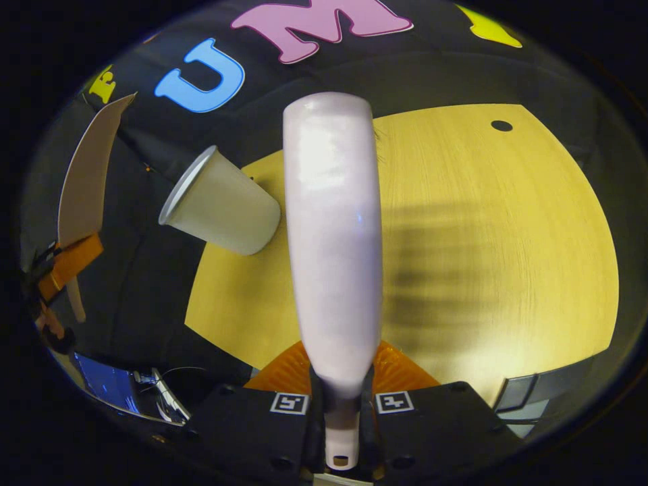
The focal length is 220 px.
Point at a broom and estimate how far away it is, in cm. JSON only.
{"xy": [333, 230], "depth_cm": 7.6}
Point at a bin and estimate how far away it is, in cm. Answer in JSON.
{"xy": [218, 202], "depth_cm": 37.2}
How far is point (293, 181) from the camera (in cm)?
7.8
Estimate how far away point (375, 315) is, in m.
0.087
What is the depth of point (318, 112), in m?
0.069
